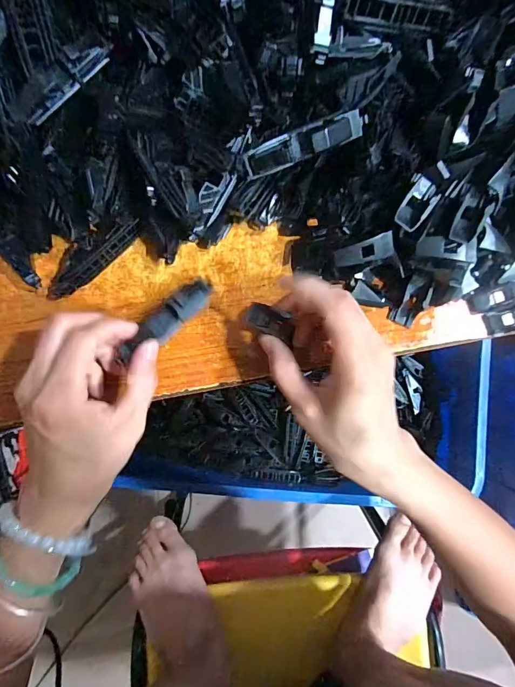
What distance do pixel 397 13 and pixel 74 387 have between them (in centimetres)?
29.7

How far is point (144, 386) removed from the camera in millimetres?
239

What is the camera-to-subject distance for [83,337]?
221 millimetres

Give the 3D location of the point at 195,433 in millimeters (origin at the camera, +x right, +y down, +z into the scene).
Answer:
(-99, 144, 630)

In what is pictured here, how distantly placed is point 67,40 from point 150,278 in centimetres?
15.3

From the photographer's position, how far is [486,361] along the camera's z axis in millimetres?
593

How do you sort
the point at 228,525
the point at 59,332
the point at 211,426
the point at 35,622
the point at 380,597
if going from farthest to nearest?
the point at 228,525 → the point at 211,426 → the point at 380,597 → the point at 35,622 → the point at 59,332

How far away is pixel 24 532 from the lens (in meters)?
0.227

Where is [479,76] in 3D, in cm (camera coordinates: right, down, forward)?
(13.5, -16.3, 24.0)

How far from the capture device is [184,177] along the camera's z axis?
0.790ft

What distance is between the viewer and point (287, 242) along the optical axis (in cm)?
29.7

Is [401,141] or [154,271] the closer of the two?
[401,141]

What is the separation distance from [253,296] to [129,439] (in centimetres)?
13.1

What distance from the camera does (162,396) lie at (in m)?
0.283

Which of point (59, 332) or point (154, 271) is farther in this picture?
point (154, 271)

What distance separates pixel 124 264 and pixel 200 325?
0.236 ft

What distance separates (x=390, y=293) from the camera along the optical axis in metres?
0.296

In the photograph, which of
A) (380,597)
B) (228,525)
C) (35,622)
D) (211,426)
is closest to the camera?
(35,622)

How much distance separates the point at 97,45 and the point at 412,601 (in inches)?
24.33

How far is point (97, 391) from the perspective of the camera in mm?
267

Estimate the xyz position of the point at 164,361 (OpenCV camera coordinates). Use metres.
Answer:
(-0.067, 0.013, 0.284)
